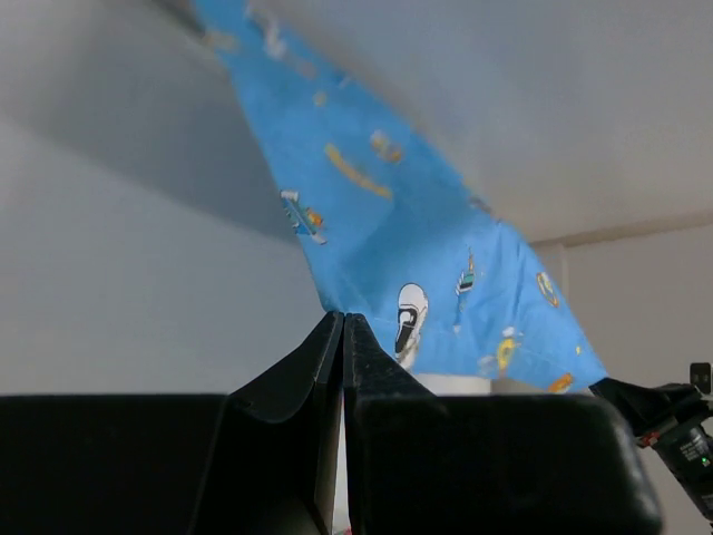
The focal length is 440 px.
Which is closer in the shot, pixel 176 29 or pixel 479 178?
pixel 176 29

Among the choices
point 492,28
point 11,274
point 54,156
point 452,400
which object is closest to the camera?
point 452,400

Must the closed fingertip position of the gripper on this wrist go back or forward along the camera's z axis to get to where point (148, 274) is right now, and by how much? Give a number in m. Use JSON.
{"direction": "forward", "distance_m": 0.185}

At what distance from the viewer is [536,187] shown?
711mm

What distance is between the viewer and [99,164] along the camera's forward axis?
1.024 feet

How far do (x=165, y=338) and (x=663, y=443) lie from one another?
0.554m

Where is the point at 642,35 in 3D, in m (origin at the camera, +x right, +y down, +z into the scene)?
(0.258, -0.217, 0.393)

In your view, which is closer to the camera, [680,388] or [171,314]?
[171,314]

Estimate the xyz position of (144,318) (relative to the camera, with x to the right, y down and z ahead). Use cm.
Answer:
(-16.4, 3.4, 32.9)

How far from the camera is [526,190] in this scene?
0.723 meters

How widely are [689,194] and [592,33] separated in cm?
43.5

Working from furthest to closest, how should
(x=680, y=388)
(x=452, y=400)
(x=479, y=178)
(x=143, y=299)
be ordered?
(x=479, y=178)
(x=680, y=388)
(x=143, y=299)
(x=452, y=400)

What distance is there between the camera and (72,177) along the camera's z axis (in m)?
0.298

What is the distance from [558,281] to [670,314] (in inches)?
8.31

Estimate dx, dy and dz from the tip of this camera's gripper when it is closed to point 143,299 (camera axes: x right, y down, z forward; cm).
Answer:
(-15.9, 0.3, 18.1)

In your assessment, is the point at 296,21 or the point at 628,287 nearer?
the point at 296,21

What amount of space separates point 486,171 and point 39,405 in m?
0.694

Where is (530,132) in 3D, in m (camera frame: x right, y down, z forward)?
(0.221, -0.182, 0.559)

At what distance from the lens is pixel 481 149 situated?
2.007 ft

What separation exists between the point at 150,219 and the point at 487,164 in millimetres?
486

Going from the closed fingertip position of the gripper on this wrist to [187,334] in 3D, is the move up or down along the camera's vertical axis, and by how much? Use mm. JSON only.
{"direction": "down", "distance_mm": 34}

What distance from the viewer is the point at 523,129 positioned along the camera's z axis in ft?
1.819

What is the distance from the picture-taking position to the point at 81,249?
300mm

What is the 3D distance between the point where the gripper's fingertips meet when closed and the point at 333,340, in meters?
0.036

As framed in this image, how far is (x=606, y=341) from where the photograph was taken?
0.867 metres

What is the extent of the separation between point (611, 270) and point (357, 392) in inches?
37.90

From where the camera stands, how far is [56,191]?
0.950ft
